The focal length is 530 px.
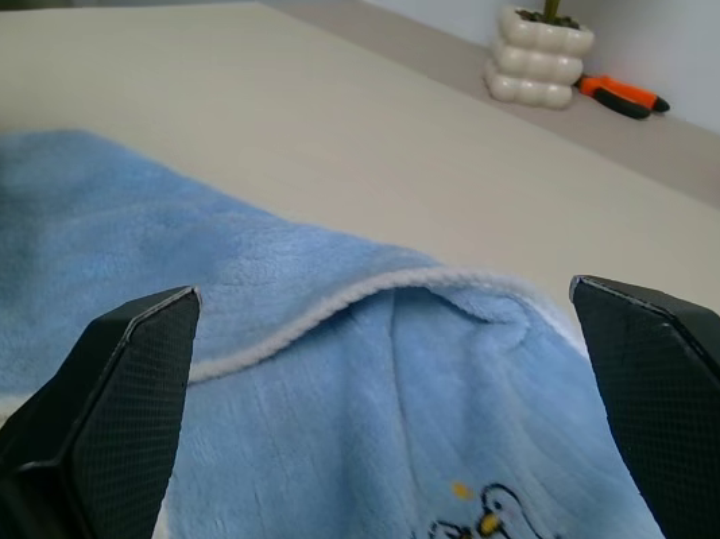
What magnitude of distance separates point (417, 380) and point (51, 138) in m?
0.29

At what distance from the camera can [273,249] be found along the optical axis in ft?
0.88

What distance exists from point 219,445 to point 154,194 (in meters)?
0.17

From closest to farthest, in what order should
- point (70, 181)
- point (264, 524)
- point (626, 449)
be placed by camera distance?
point (626, 449), point (264, 524), point (70, 181)

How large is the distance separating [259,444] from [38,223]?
0.595ft

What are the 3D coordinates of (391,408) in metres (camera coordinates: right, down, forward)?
(0.012, 0.053, 0.202)

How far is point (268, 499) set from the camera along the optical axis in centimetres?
17.7

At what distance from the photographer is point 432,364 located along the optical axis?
0.747 ft

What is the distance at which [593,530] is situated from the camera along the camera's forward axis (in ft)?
0.60

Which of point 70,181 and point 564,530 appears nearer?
point 564,530

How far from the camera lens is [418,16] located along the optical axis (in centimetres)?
80.4

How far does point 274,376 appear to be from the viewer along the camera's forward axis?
0.698 feet

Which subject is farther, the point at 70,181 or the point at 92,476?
the point at 70,181

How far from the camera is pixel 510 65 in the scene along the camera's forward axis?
564 millimetres

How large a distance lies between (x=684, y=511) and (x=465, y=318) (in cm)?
18.4

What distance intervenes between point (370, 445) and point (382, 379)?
2.9cm

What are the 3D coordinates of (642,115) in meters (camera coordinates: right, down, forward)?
(0.310, -0.170, 0.598)

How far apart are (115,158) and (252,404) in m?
0.21

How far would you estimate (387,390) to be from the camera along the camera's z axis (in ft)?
0.68

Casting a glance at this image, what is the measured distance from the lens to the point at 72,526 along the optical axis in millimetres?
58

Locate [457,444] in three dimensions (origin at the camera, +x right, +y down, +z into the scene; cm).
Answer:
(3.6, 6.5, 19.9)

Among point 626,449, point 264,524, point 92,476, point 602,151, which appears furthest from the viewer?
point 602,151
